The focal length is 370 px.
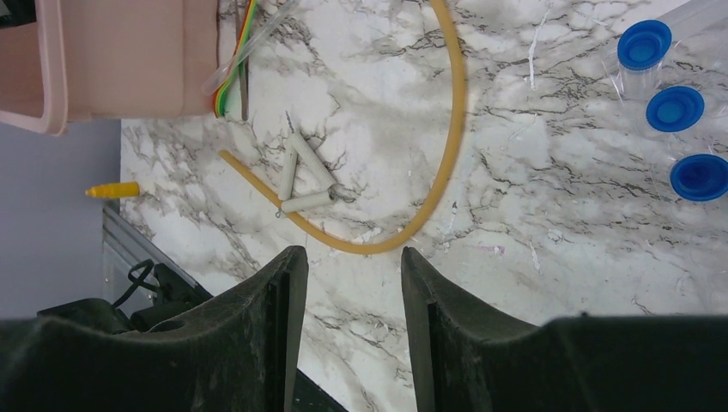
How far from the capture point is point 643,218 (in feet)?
0.598

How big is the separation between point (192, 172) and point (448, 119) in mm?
319

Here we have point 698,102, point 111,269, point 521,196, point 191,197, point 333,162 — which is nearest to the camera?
point 698,102

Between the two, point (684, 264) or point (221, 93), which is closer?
point (684, 264)

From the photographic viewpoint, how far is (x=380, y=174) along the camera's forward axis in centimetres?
27.2

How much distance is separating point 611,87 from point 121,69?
33.6 centimetres

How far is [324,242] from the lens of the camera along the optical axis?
0.307m

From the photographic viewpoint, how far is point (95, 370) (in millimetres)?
40

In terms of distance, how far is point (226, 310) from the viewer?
8.4cm

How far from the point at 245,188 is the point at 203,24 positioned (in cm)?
15.8

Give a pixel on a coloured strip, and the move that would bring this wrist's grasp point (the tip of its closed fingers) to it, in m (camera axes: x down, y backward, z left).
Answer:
(221,100), offset (-0.125, -0.218, 0.138)

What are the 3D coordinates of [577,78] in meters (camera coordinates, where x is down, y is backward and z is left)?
(-0.067, -0.191, -0.109)

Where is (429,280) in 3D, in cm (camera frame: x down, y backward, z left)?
(2.0, -10.4, -1.8)

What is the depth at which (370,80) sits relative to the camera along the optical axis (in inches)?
10.53

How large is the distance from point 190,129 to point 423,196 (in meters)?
0.302

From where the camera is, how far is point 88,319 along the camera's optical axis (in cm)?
36.4

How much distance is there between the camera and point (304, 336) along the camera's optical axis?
1.140ft

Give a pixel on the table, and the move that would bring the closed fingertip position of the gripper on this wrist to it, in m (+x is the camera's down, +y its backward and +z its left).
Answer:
(347,258), offset (0.022, -0.154, 0.010)

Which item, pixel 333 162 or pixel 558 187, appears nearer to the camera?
pixel 558 187
